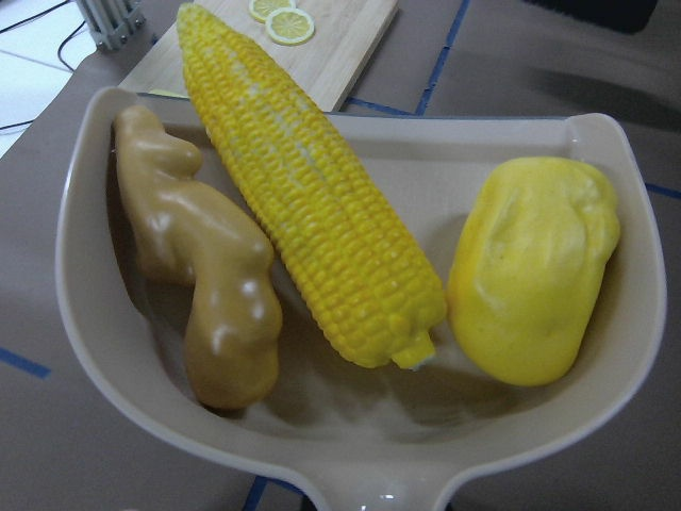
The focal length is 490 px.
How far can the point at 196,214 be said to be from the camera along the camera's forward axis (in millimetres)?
193

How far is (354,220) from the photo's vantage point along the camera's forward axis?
0.633 feet

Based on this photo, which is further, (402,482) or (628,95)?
(628,95)

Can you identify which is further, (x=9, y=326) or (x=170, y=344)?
(x=9, y=326)

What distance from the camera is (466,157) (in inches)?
9.53

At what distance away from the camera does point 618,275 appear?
0.19 m

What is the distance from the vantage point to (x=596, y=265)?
18.2 centimetres

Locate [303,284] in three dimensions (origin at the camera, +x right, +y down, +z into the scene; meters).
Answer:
(-0.015, 0.010, 0.197)

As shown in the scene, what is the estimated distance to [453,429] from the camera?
0.19m

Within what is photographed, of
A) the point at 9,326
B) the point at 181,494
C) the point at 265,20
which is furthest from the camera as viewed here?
the point at 265,20

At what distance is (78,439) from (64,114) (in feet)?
1.19

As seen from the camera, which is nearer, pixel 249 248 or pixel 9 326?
pixel 249 248

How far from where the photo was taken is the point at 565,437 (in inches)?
6.10

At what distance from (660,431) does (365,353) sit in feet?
1.13

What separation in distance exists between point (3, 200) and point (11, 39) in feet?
0.99

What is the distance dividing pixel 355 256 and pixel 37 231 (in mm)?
427

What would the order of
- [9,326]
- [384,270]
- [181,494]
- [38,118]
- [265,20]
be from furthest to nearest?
[265,20]
[38,118]
[9,326]
[181,494]
[384,270]

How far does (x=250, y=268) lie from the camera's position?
7.46 inches

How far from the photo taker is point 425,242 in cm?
23.0

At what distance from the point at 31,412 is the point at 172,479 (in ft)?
0.44

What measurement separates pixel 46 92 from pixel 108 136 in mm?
505

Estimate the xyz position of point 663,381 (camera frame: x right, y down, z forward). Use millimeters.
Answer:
(274, 105, 419)

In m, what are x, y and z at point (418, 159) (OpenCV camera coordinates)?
(0.038, -0.049, 0.244)
